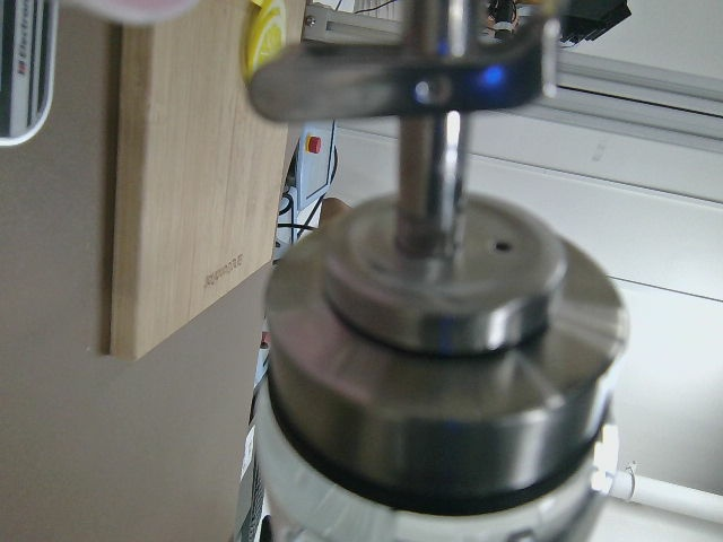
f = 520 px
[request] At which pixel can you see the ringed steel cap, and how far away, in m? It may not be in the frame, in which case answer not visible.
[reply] <446, 328>, 0.114 meters
